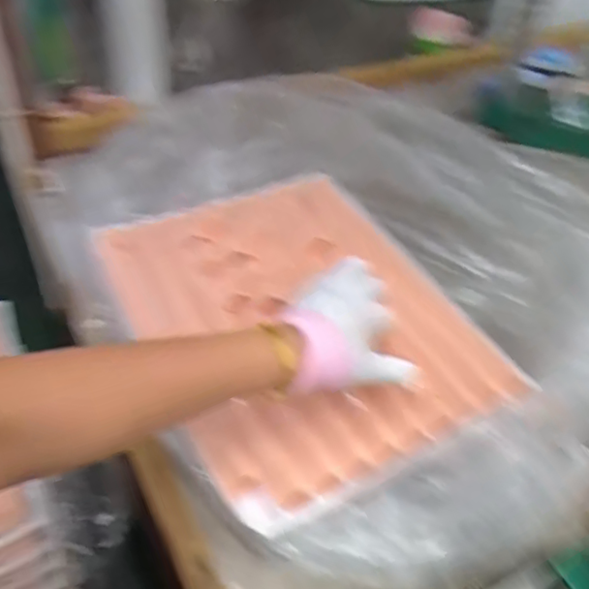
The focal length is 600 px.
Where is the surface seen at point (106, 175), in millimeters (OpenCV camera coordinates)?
(-230, -145, 738)

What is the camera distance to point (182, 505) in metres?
0.481

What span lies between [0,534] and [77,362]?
27.5 cm

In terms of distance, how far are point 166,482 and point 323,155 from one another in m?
0.512

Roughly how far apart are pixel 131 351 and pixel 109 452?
0.221ft

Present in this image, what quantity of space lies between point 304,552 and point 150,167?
18.73 inches

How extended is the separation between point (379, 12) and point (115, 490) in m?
1.190

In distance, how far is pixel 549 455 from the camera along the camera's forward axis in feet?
1.689

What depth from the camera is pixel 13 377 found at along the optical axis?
1.186 ft

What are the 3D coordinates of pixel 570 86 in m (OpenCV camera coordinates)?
(0.456, -0.344, 1.001)

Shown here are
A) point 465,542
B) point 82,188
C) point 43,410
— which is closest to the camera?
point 43,410

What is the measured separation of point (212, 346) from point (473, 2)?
3.712 ft

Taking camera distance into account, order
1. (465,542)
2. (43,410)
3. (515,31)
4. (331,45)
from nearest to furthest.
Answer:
(43,410) < (465,542) < (515,31) < (331,45)

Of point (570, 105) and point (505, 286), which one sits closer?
point (505, 286)

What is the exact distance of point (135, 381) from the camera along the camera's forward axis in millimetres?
386

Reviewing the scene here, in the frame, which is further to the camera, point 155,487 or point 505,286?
point 505,286

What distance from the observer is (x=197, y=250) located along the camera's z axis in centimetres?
63.5

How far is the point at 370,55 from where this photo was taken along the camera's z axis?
1.455m

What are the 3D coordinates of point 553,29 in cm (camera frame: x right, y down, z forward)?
(41.2, -42.2, 96.2)

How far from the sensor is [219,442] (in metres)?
0.506

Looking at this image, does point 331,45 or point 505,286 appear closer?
point 505,286

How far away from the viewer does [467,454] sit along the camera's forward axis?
1.651ft

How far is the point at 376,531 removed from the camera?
0.477 m
